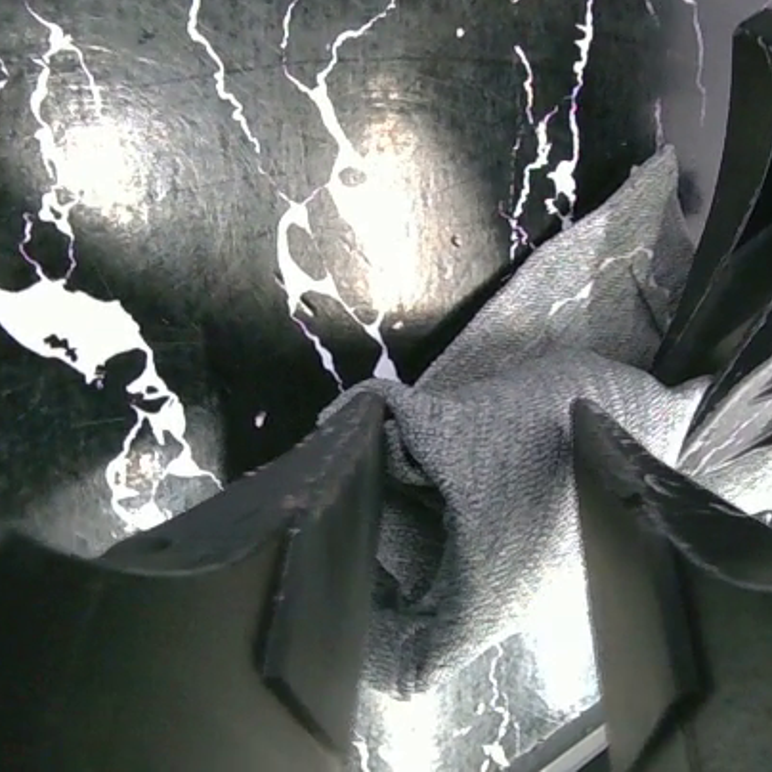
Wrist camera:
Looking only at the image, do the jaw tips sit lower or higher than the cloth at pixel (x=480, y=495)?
Higher.
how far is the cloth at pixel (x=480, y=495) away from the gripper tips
Approximately 1.6 cm.
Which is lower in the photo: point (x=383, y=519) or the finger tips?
Point (x=383, y=519).
